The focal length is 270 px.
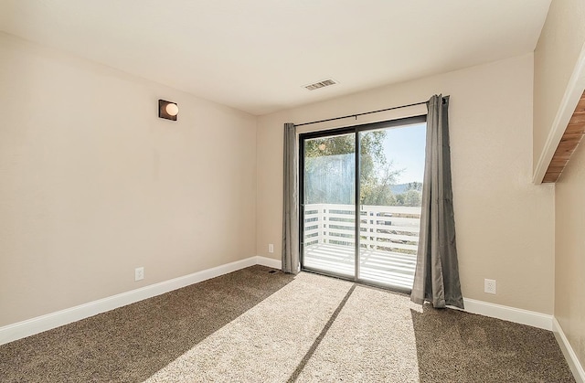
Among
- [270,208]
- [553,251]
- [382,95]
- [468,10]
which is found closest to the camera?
[468,10]

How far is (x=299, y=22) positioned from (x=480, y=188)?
7.28ft

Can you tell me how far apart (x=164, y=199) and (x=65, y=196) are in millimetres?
919

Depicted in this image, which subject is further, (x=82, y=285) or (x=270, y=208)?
(x=270, y=208)

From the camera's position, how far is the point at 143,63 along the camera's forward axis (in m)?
2.66

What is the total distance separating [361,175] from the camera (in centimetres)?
352

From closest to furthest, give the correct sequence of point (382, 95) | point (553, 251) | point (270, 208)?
point (553, 251)
point (382, 95)
point (270, 208)

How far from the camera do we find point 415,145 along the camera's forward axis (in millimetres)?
3168

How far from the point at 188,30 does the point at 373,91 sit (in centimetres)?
213

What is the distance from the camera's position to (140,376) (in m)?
1.74

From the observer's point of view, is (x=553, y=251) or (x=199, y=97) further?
(x=199, y=97)

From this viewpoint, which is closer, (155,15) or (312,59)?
(155,15)

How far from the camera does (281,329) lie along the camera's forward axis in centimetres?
233

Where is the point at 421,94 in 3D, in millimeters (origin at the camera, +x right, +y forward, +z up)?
(1395, 2965, 1045)

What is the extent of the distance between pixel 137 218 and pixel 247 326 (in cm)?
166

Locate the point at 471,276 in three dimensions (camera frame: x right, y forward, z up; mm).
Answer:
(1737, 2672, -826)

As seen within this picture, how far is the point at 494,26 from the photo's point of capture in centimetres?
204

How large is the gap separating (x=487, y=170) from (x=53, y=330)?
4.11 metres

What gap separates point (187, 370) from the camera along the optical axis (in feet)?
5.90

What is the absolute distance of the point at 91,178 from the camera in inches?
103

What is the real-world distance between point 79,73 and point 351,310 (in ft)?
11.1

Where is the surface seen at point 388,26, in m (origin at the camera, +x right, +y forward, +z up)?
(0.71, 2.06, 1.24)

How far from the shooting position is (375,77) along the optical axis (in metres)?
2.95
